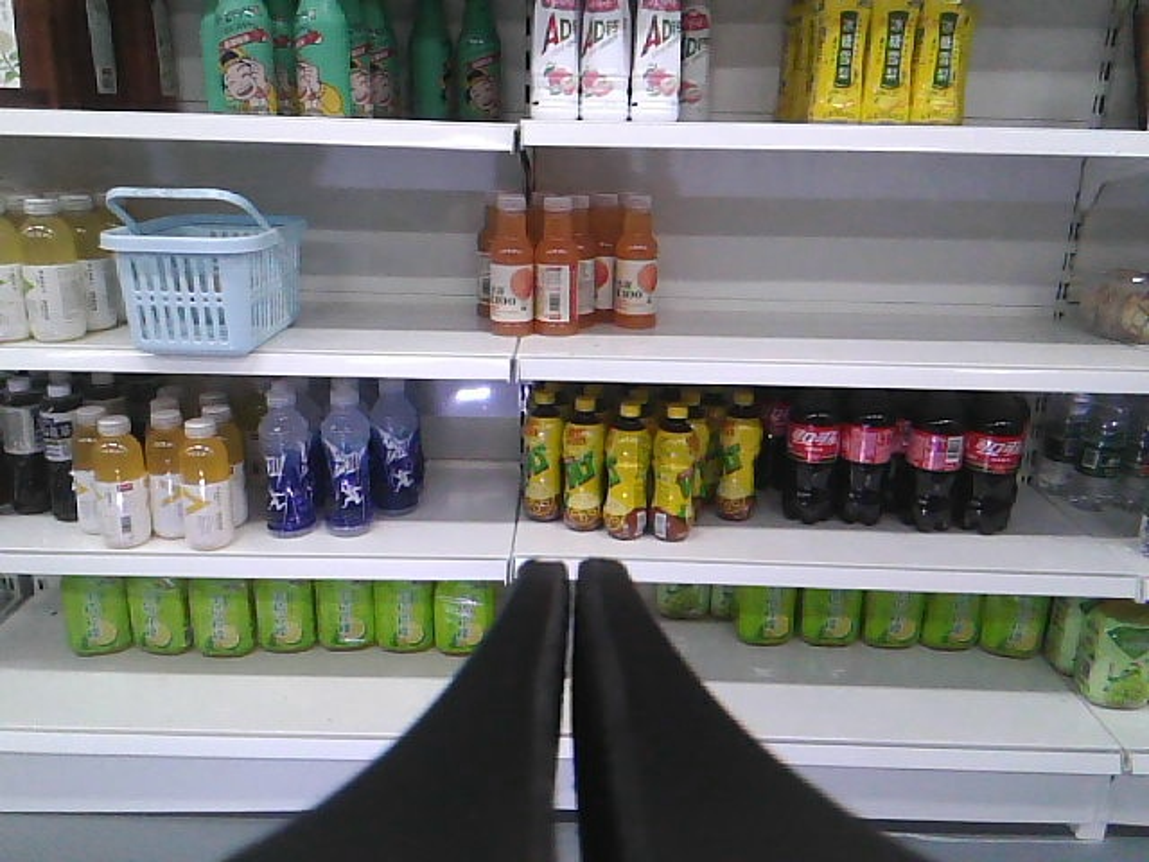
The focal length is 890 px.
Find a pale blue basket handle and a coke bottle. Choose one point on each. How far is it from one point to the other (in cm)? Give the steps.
Pale blue basket handle: at (126, 193), depth ≈ 107.1 cm
Coke bottle: at (812, 439), depth ≈ 113.3 cm
Gap in the image plane ≈ 88.7 cm
Depth gap = 113.3 - 107.1 = 6.2 cm
Straight-line distance = √(gap in the image plane² + depth gap²) = √(88.7² + 6.2²) = 88.9 cm
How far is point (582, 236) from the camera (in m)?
1.082
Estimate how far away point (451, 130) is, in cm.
108.0
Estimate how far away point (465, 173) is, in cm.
144.3
